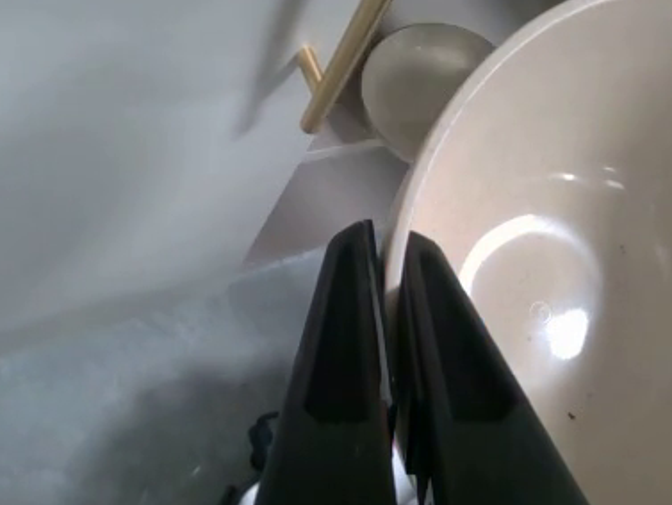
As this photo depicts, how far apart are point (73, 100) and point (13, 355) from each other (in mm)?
564

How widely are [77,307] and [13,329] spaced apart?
5.8 centimetres

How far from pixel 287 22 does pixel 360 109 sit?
10.68 inches

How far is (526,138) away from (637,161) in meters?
0.04

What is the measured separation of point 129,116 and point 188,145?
0.05 metres

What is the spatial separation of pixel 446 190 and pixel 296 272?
719 millimetres

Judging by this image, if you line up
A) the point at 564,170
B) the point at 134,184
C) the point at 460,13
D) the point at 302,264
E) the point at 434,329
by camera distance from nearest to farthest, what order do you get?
1. the point at 434,329
2. the point at 564,170
3. the point at 134,184
4. the point at 460,13
5. the point at 302,264

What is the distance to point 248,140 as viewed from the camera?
0.35 m

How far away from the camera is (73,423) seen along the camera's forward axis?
69.9 cm

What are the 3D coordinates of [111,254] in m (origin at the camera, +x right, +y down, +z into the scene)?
(-0.171, 0.001, 0.445)

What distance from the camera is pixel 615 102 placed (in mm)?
161

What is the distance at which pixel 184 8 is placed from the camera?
21.4 centimetres

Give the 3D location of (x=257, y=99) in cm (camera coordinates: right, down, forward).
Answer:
(-4.0, -7.9, 30.3)

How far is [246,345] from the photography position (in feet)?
2.64

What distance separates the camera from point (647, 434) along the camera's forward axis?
0.570 ft

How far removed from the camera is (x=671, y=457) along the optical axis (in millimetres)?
169

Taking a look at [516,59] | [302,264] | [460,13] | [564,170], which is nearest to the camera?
[516,59]

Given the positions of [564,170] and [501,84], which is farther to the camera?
[564,170]

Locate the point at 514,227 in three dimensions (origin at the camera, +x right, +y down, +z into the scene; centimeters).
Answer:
(5.5, -0.8, 18.0)

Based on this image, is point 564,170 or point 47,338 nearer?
point 564,170

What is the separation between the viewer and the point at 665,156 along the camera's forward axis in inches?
6.78

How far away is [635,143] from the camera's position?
0.17 meters
